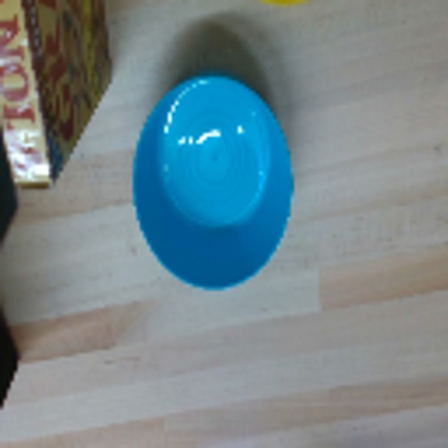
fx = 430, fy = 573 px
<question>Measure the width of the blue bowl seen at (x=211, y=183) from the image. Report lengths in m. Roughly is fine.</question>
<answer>0.12 meters.</answer>
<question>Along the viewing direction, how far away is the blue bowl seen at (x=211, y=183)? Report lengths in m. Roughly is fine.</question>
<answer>0.35 meters.</answer>
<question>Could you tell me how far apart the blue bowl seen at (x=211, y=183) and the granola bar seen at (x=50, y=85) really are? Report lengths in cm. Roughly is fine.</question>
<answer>15 centimeters.</answer>
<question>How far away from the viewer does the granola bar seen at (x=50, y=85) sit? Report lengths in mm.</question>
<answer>229 millimeters.</answer>
